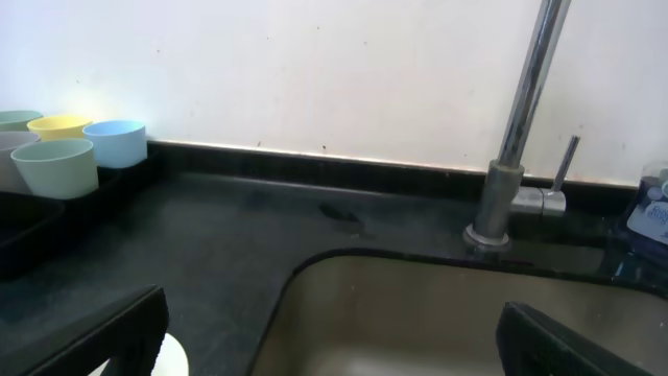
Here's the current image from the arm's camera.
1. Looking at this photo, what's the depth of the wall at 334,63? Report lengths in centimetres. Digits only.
45.9
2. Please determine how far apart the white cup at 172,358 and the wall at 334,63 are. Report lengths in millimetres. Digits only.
381
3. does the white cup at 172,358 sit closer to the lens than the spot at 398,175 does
Yes.
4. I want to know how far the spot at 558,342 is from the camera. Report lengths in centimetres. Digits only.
7.2
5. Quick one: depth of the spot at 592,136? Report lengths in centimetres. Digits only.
45.8
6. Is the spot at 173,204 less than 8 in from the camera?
No.
